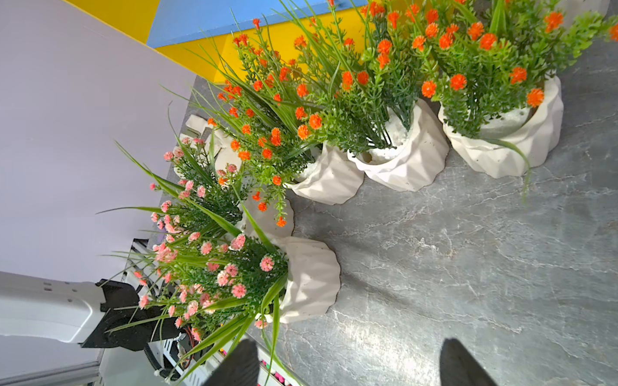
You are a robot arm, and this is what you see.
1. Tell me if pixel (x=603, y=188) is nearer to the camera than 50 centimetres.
yes
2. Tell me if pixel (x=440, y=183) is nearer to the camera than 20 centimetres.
no
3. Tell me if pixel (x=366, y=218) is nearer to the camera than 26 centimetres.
no
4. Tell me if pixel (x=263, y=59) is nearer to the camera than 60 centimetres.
yes
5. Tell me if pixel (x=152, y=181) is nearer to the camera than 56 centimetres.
no
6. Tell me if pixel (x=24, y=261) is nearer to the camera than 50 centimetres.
no
